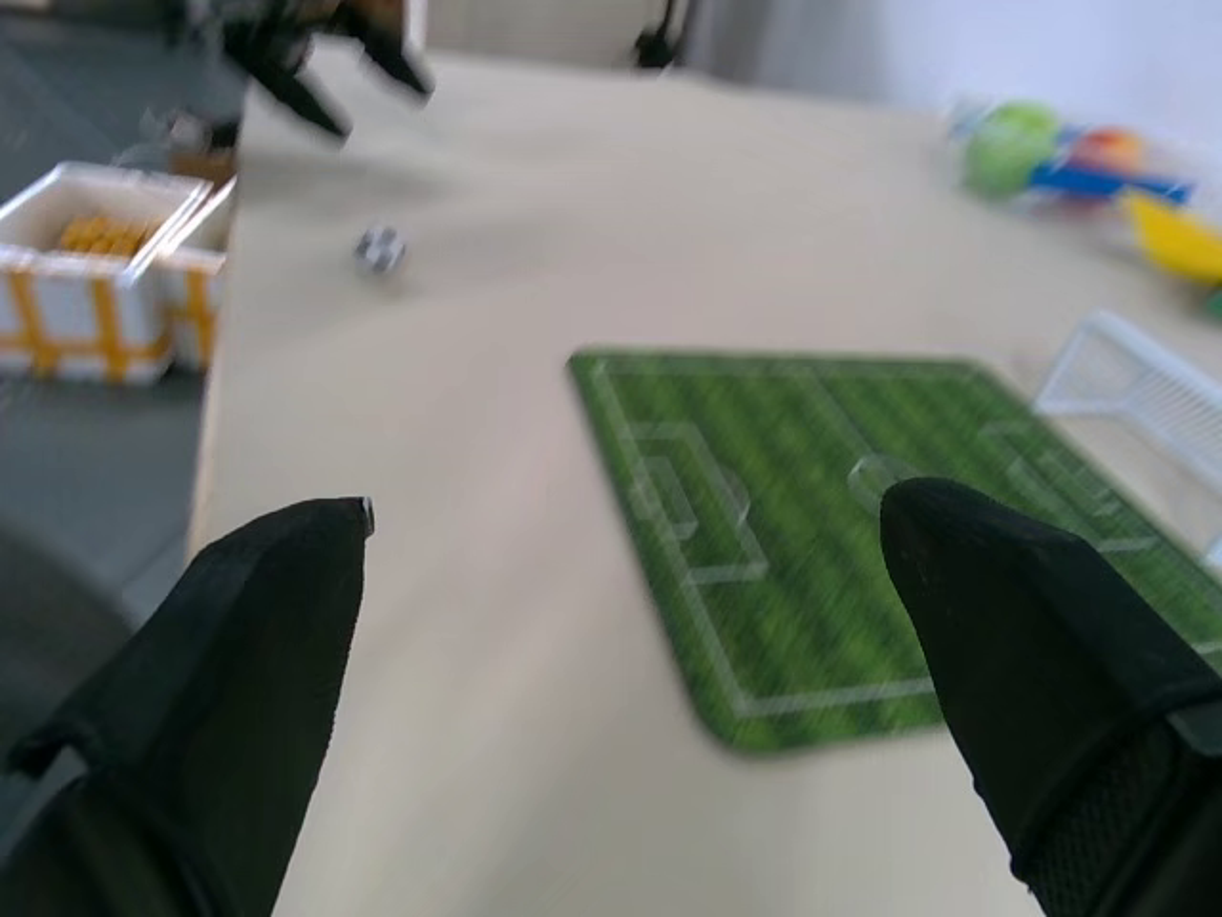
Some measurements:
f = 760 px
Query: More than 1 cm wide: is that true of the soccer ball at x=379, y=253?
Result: Yes
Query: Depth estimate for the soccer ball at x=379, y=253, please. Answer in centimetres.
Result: 37 cm or so.
